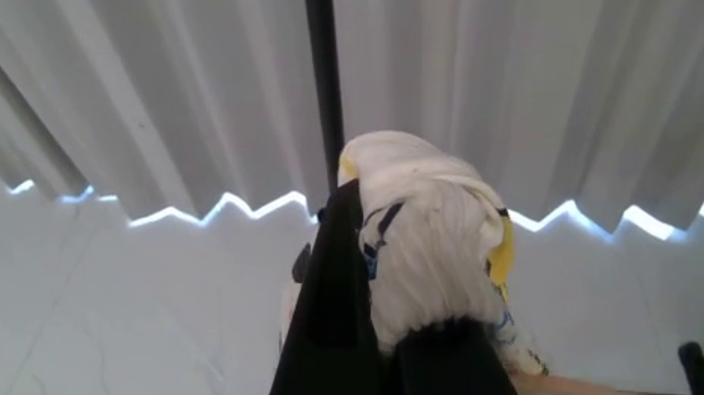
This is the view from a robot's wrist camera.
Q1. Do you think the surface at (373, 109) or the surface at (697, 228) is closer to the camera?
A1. The surface at (373, 109)

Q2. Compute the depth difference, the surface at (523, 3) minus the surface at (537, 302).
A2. Approx. -1.1 ft

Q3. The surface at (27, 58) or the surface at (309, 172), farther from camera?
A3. The surface at (309, 172)

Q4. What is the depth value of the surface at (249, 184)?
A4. Approx. 4.7 ft

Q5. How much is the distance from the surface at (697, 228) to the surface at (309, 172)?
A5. Approx. 3.6 ft

